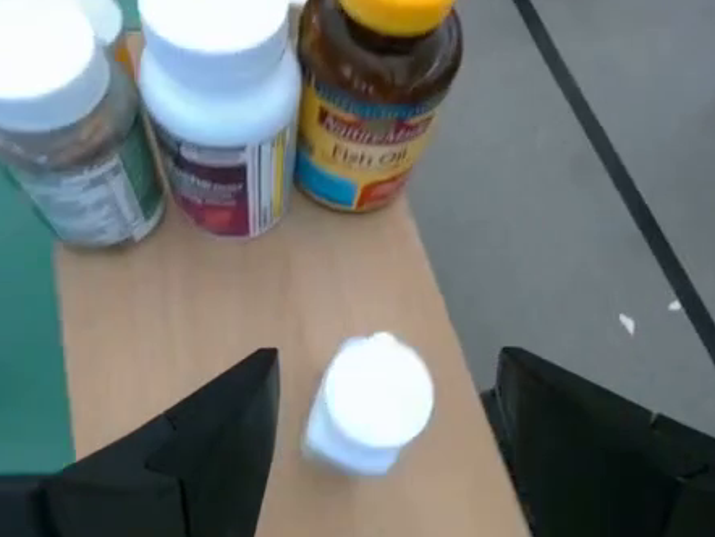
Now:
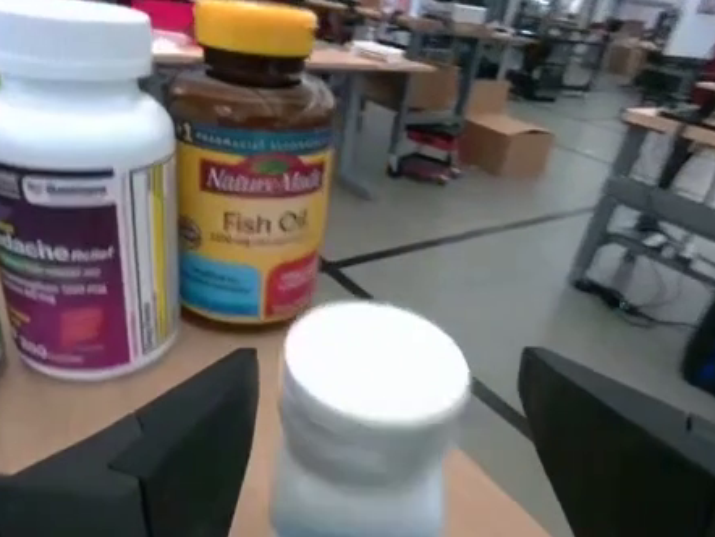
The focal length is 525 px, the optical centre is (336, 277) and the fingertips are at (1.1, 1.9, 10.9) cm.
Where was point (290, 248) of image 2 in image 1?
[385, 171]
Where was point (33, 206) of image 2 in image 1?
[187, 159]
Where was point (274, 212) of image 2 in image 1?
[376, 152]
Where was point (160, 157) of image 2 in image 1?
[284, 124]
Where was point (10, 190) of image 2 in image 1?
[172, 144]
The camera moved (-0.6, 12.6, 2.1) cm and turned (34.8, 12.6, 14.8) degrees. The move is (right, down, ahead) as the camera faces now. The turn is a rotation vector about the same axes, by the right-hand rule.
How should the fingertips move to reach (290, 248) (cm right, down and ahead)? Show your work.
In image 1: (385, 171)
Lens distortion: small
Without the rotation = (385, 171) rotated by (-34.8, -12.6, -14.8) degrees = (280, 508)
Disparity in y = 508 - 248 = 260 px
Pixels from centre = 508 - 277 = 231 px
Depth = (focal length * move down - pixels from centre * move ahead) / disparity = (525 * 12.6 - 231 * 2.1) / 260 = (6615 - 485.1) / 260 = 6129.9 / 260 = 23.6 cm
Right of the camera = (x - centre x) * depth / focal length = (290 - 336) * 23.6 / 525 = -2.1 cm
Down from the camera = (y - centre y) * depth / focal length = (248 - 277) * 23.6 / 525 = -1.3 cm
From the fingertips = (right, down, depth) - fingertips = (-2.1, -1.3, 23.6) - (1.1, 1.9, 10.9) = (-3.2, -3.2, 12.7) cm
If I closed now, would that point be between the fingertips? no
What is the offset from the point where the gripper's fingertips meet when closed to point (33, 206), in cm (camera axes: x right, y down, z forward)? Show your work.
In image 1: (187, 159)
Lens distortion: small
Without the rotation = (187, 159) rotated by (-34.8, -12.6, -14.8) degrees = (47, 563)
Disparity in y = 563 - 206 = 357 px
Pixels from centre = 563 - 277 = 286 px
Depth = (focal length * move down - pixels from centre * move ahead) / disparity = (525 * 12.6 - 286 * 2.1) / 357 = (6615 - 600.6) / 357 = 6014.4 / 357 = 16.8 cm
Right of the camera = (x - centre x) * depth / focal length = (33 - 336) * 16.8 / 525 = -9.7 cm
Down from the camera = (y - centre y) * depth / focal length = (206 - 277) * 16.8 / 525 = -2.3 cm
From the fingertips = (right, down, depth) - fingertips = (-9.7, -2.3, 16.8) - (1.1, 1.9, 10.9) = (-10.8, -4.2, 5.9) cm
If I closed now, would that point be between the fingertips? no
